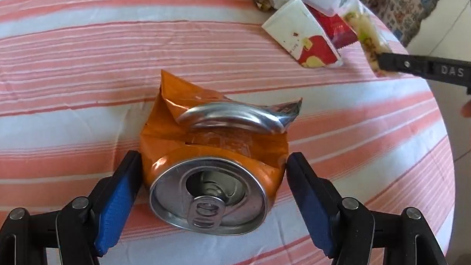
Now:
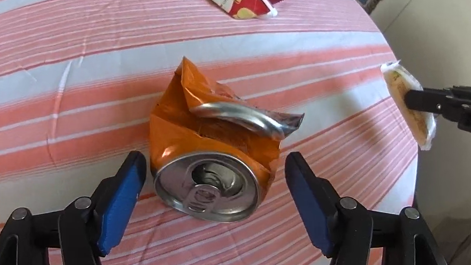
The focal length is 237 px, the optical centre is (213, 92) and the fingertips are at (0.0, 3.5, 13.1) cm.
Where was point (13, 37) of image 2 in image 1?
[56, 65]
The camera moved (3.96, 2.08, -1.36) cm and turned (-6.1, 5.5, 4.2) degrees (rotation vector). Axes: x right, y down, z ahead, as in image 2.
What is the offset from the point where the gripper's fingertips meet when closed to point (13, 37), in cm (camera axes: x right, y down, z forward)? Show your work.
In image 1: (56, 65)
Lens distortion: too large to triangulate
Depth by eye ~ 14.4 cm
Right of the camera ~ -17.1 cm
Down from the camera ~ -4.6 cm
Offset = (right, down, depth) - fingertips = (-17.1, -4.6, 14.4) - (0.0, 3.5, 13.1) = (-17.1, -8.1, 1.3) cm
Between the fingers? no
